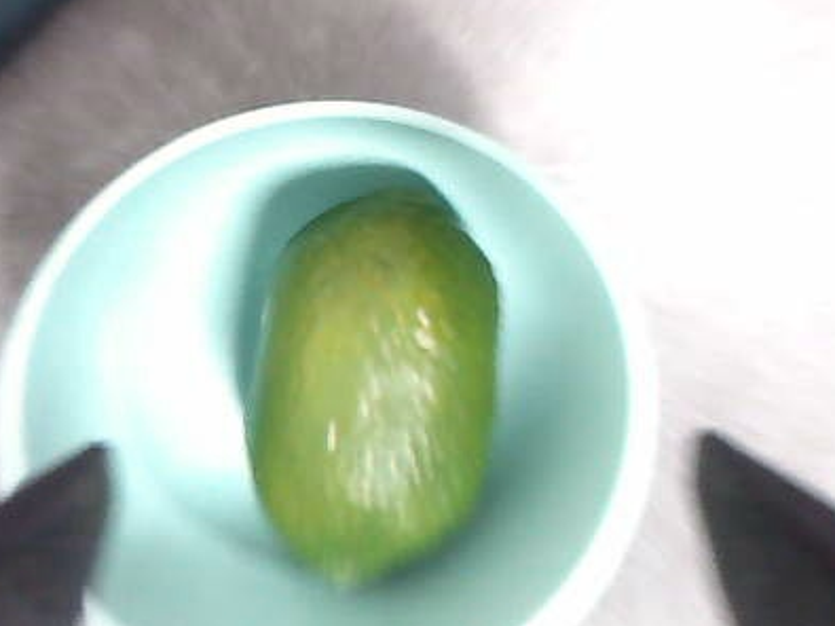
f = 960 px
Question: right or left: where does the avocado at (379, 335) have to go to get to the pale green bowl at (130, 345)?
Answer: left

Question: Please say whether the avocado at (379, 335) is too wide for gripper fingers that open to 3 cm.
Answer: yes

